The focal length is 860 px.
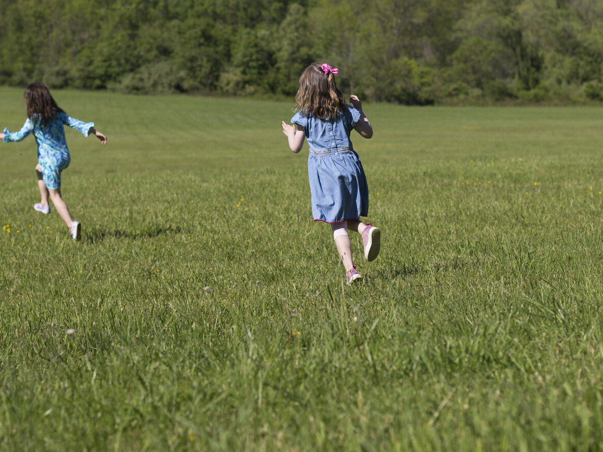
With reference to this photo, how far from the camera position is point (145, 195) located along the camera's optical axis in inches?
614

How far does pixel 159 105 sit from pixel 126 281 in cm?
6787

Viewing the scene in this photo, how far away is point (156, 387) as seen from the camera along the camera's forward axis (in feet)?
12.1

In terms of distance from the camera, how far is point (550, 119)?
203 feet

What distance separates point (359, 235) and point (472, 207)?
2762 millimetres

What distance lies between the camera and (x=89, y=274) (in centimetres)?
826

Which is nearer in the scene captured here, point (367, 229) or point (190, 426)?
point (190, 426)

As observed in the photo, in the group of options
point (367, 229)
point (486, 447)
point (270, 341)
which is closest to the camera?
point (486, 447)

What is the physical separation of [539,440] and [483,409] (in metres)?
0.36

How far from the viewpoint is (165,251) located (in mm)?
9576

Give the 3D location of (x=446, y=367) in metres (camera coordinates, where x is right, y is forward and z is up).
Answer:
(0.65, 3.86, -0.63)

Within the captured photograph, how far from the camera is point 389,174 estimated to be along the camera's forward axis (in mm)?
17656

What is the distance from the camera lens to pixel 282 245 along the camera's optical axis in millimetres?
9538

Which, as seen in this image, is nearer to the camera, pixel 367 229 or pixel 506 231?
pixel 367 229

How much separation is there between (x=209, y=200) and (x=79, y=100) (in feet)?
221

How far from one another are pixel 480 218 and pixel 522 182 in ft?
15.4

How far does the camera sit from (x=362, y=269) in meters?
8.13

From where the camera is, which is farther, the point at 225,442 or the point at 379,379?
the point at 379,379

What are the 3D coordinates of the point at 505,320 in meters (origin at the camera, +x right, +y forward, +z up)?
(1.07, 4.49, -0.49)

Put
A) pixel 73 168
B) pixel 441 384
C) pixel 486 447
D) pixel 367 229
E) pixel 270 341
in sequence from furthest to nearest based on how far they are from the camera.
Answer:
pixel 73 168
pixel 367 229
pixel 270 341
pixel 441 384
pixel 486 447

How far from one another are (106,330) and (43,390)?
145 centimetres

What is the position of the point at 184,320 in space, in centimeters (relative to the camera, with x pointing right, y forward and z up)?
(-77, 566, -62)

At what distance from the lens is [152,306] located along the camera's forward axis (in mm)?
6388
